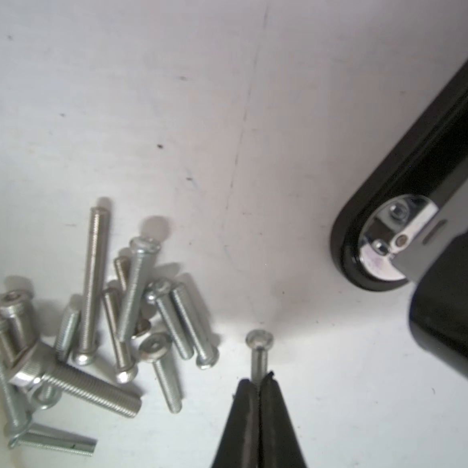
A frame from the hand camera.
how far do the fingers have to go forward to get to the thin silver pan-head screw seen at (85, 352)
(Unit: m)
0.009
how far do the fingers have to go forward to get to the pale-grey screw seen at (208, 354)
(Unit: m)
0.013
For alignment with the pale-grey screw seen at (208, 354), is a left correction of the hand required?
yes
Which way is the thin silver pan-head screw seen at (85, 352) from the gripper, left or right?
left
